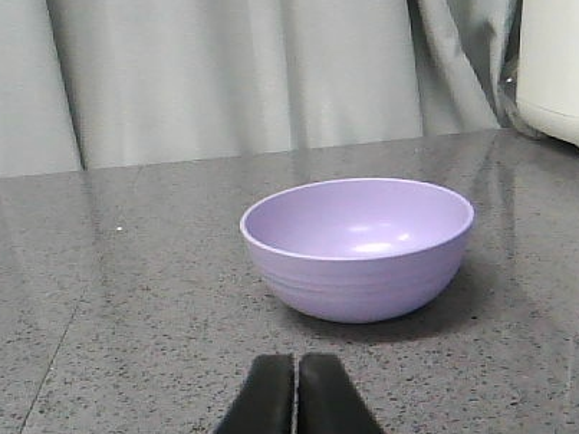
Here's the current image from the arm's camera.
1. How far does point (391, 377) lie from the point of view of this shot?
36.2 cm
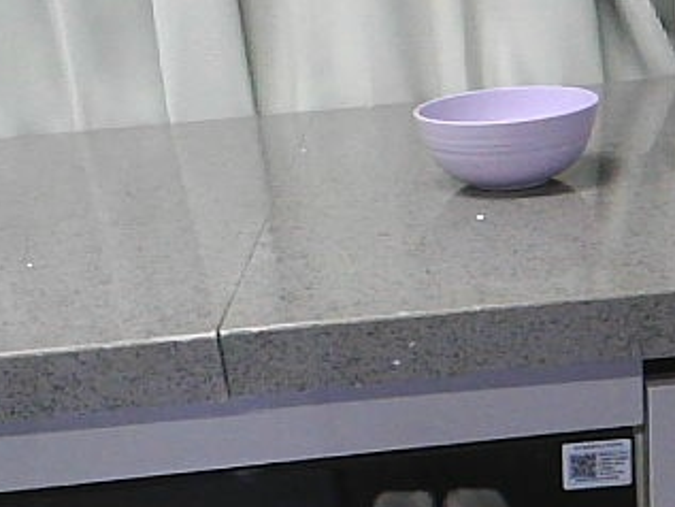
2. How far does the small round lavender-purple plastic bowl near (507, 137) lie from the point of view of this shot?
72.0 cm
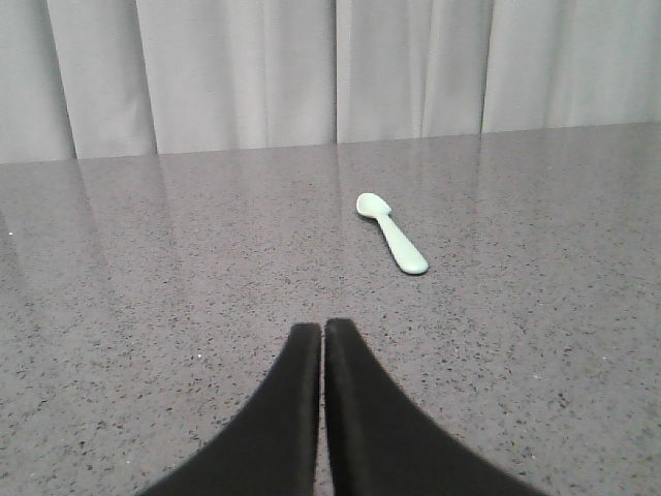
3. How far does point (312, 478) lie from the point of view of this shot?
6.4 cm
